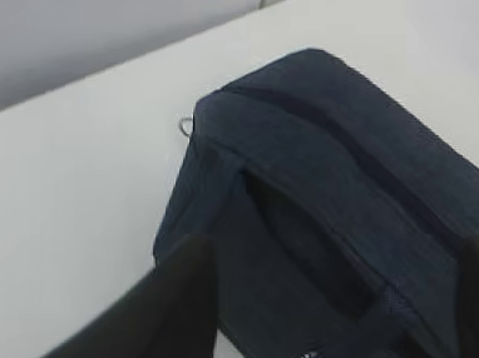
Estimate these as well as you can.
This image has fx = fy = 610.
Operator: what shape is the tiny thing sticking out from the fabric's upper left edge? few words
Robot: a small loop
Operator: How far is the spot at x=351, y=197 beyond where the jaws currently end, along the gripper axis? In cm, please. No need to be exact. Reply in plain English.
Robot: 17 centimetres forward.
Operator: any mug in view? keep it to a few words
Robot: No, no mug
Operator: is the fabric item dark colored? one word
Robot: Yes
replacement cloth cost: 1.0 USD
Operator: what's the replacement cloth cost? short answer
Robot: 1.0 USD
